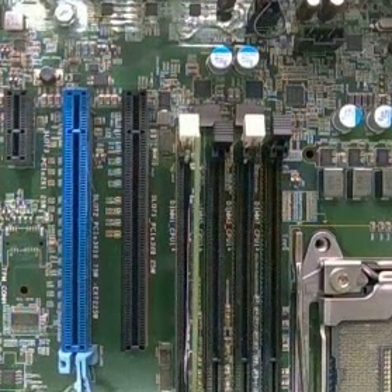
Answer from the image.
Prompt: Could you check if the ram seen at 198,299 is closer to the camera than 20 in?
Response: yes

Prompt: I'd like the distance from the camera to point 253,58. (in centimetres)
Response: approx. 19.5 cm

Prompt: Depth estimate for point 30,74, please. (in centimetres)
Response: approx. 19.9 cm

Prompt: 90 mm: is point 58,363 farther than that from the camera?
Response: yes

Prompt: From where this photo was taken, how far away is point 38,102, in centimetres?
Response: approx. 19.8 cm

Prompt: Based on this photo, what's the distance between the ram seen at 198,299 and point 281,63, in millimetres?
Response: approx. 90 mm

